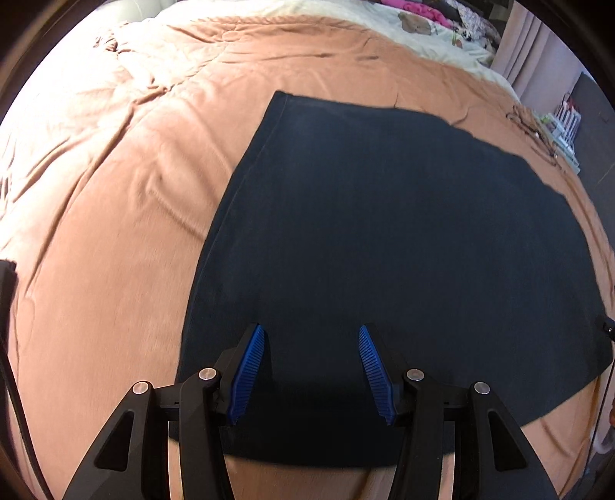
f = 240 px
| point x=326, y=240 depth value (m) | 0.147 |
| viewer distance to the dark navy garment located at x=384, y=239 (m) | 0.153 |
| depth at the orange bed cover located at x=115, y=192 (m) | 0.158 |
